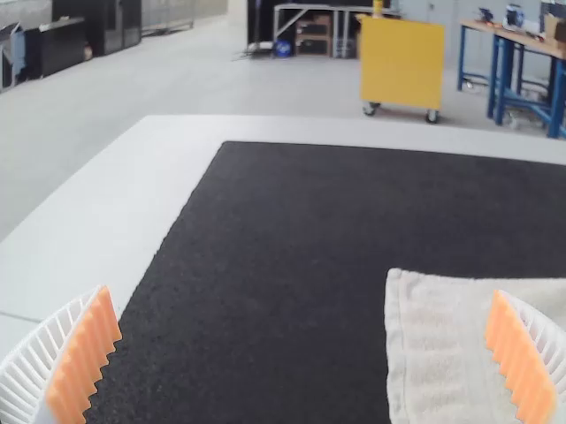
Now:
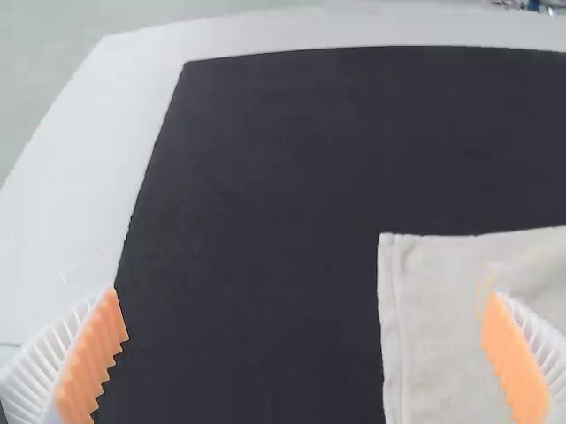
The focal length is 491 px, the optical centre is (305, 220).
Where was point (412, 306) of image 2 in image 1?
[416, 321]
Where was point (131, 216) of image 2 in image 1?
[164, 238]
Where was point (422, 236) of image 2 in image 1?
[426, 274]
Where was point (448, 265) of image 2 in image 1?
[450, 296]
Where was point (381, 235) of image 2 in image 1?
[390, 270]
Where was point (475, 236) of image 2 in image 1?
[475, 279]
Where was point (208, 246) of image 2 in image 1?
[233, 263]
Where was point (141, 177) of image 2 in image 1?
[176, 213]
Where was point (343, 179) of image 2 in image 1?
[359, 233]
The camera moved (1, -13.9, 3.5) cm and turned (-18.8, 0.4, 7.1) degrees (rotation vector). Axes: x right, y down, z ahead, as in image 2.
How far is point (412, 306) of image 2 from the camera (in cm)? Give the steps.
In image 1: (416, 321)
Lens distortion: too large to triangulate
Estimated depth ≈ 40.8 cm
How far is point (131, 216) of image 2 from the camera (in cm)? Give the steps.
In image 1: (164, 238)
Lens distortion: too large to triangulate
Estimated depth ≈ 51.7 cm
